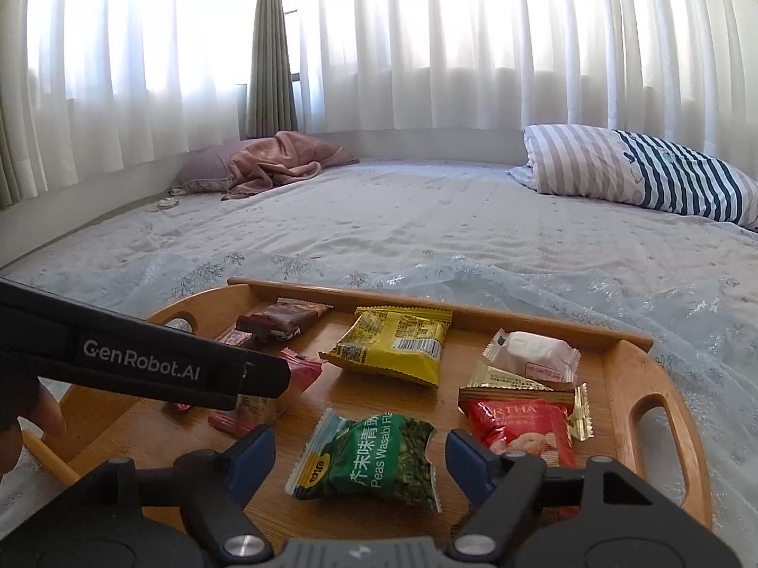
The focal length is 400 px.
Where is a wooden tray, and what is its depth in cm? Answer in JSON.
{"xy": [626, 366], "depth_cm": 22.5}
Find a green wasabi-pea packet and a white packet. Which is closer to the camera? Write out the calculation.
Green wasabi-pea packet: at (372, 458), depth ≈ 16.5 cm
White packet: at (538, 352), depth ≈ 23.6 cm
Comparison: 16.5 < 23.6
Answer: green wasabi-pea packet
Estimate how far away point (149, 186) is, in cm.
116.4
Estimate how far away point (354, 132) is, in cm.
155.6
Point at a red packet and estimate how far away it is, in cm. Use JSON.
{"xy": [520, 429], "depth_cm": 16.1}
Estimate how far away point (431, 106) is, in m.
1.369
